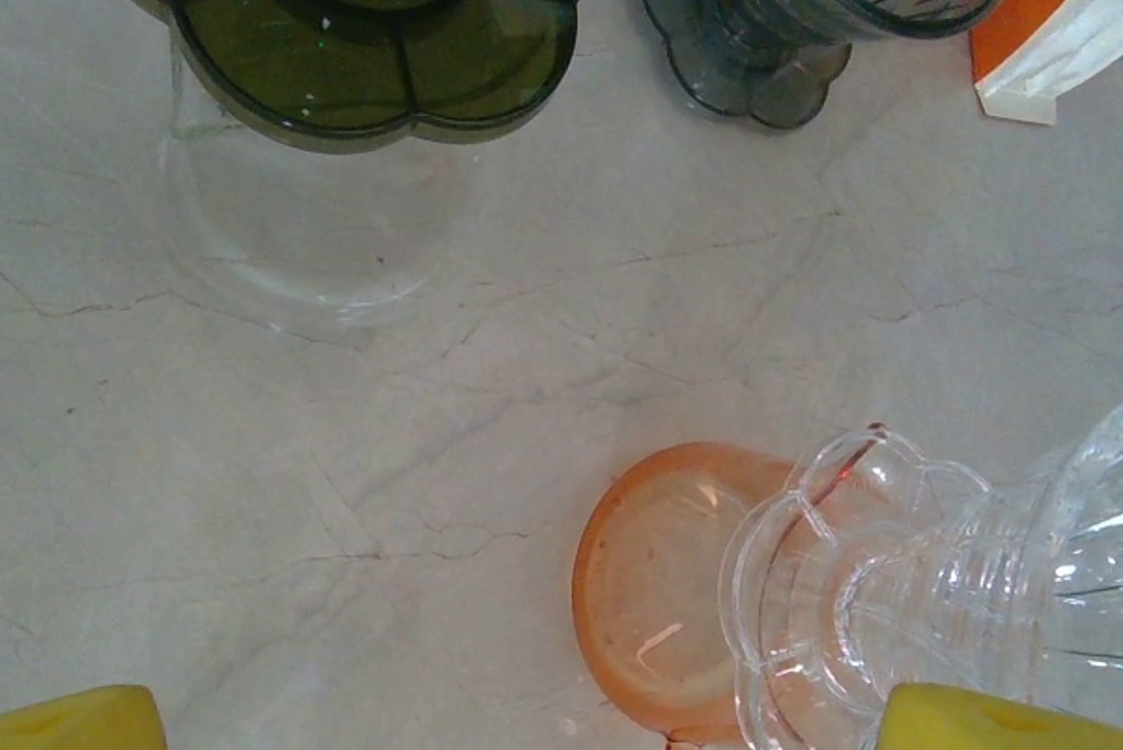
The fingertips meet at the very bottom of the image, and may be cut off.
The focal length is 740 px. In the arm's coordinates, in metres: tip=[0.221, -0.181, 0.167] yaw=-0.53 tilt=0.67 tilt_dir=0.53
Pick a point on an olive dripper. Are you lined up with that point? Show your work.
Olive dripper: pixel (378, 60)
Where the gripper would land if it went straight down: (347, 612)
Gap right in the picture: about -0.014 m (measured in the arm's xy plane; from this camera angle, the point appears right of the landing spot)
Gap up in the picture: about 0.109 m
Picture right, in the arm's axes = (cos(yaw), sin(yaw)) = (cos(-0.53), sin(-0.53)) = (0.863, -0.506)
Picture up, in the arm's axes = (-sin(yaw), cos(yaw)) = (0.506, 0.863)
Move = gap right * picture right + gap up * picture up = -0.014 * (0.863, -0.506) + 0.109 * (0.506, 0.863) = (0.043, 0.101) m
Goal = tip + move = (0.221, -0.181) + (0.043, 0.101) = (0.264, -0.080) m
Length of the move = sqrt(0.043^2 + 0.101^2) = 0.110 m
Lined up (within 0.02 m)? 0.110 >= 0.02, so no
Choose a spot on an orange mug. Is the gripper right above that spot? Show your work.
Orange mug: pixel (656, 586)
Where the gripper would land if it went straight down: (347, 612)
Gap right in the picture: about 0.109 m
Gap up in the picture: about 0.005 m
Picture right, in the arm's axes = (cos(yaw), sin(yaw)) = (cos(-0.53), sin(-0.53)) = (0.863, -0.506)
Picture up, in the arm's axes = (-sin(yaw), cos(yaw)) = (0.506, 0.863)
Move = gap right * picture right + gap up * picture up = 0.109 * (0.863, -0.506) + 0.005 * (0.506, 0.863) = (0.097, -0.051) m
Goal = tip + move = (0.221, -0.181) + (0.097, -0.051) = (0.318, -0.232) m
Length of the move = sqrt(0.097^2 + (-0.051)^2) = 0.110 m
Lined up (within 0.02 m)? 0.110 >= 0.02, so no
